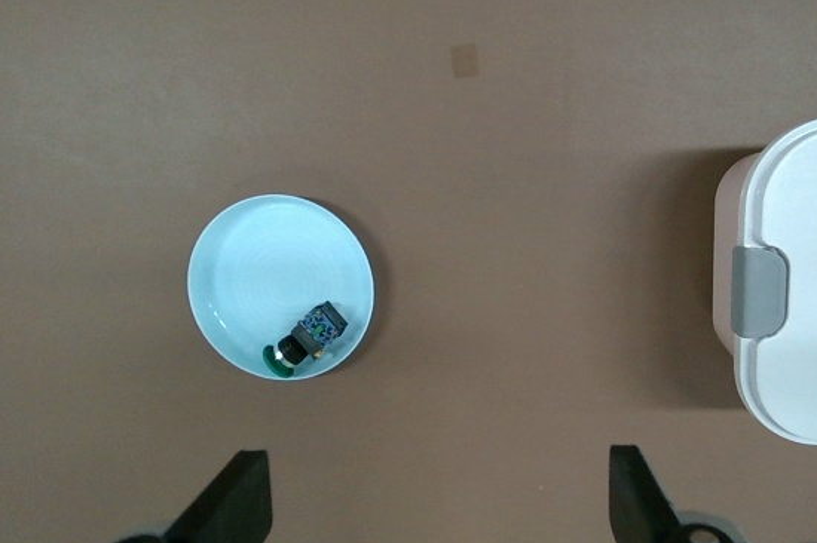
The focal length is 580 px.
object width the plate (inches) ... 7
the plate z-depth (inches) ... 22
